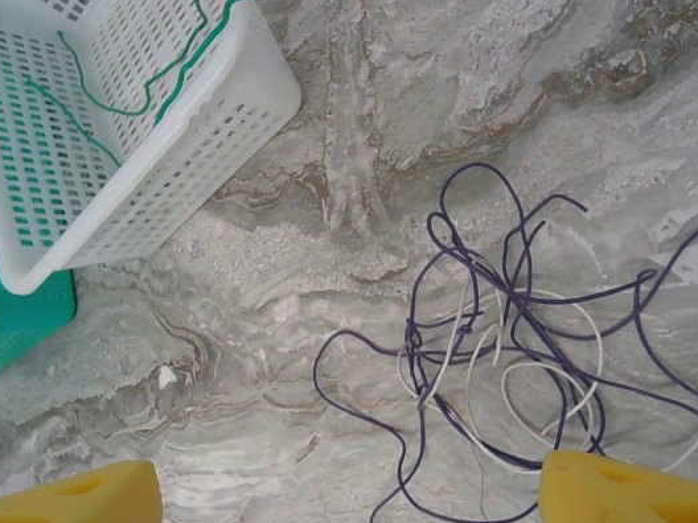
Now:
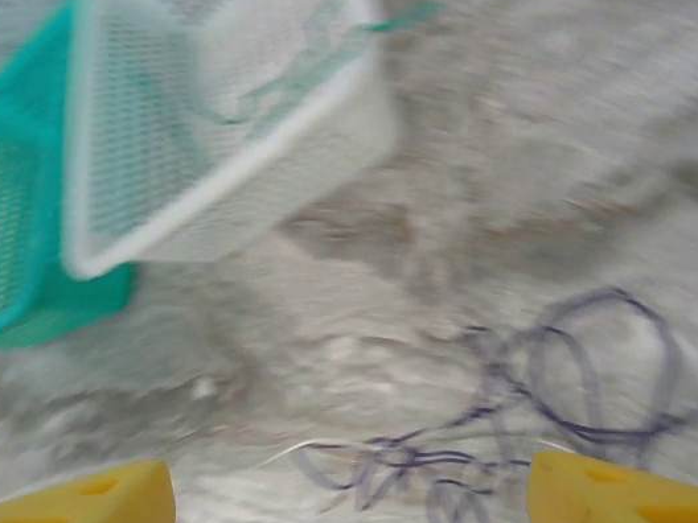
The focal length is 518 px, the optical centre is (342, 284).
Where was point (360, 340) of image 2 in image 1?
[300, 297]
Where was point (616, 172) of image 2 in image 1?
[498, 94]
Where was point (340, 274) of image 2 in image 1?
[270, 239]
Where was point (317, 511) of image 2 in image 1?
[294, 462]
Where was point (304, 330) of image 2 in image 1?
[248, 300]
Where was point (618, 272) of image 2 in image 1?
[513, 186]
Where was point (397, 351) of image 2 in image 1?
[336, 300]
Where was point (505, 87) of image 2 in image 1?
[388, 31]
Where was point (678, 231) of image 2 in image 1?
[558, 138]
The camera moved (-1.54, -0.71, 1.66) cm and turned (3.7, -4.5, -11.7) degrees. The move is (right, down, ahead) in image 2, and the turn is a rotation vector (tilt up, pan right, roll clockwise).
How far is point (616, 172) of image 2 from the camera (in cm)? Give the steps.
Match in image 1: (498, 94)
Lens distortion: small
With the camera's turn undone = (498, 94) rotated by (-3.7, 4.5, 11.7) degrees = (572, 166)
Disparity in x = 572 - 616 = -44 px
Pixels from centre = 572 - 342 = 230 px
Depth = (focal length * move right - pixels from centre * move ahead) / disparity = (518 * (-1.54) - 230 * 1.66) / (-44) = (-797.72 - 381.8) / (-44) = -1179.52 / (-44) = 26.8 cm
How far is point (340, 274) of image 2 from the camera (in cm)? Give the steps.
Match in image 1: (270, 239)
Lens distortion: small
With the camera's turn undone = (270, 239) rotated by (-3.7, 4.5, 11.7) degrees = (318, 263)
Disparity in x = 318 - 340 = -22 px
Pixels from centre = 318 - 342 = -24 px
Depth = (focal length * move right - pixels from centre * move ahead) / disparity = (518 * (-1.54) - (-24) * 1.66) / (-22) = (-797.72 - (-39.84)) / (-22) = -757.88 / (-22) = 34.4 cm
